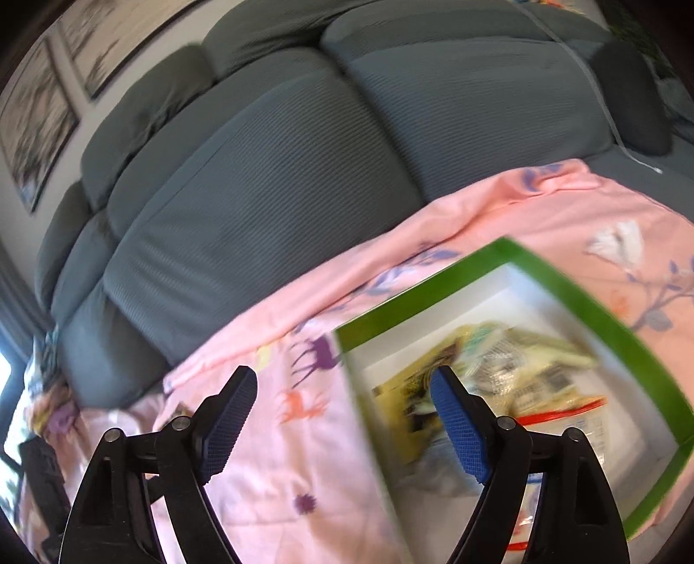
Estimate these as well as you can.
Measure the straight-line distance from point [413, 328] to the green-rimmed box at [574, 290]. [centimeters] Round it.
16 cm
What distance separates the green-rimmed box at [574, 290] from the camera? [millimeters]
154 mm
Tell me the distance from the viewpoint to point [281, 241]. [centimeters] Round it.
41 cm
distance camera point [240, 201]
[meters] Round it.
0.39 m
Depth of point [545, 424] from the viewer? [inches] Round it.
5 in
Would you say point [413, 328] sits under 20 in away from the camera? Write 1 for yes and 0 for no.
1
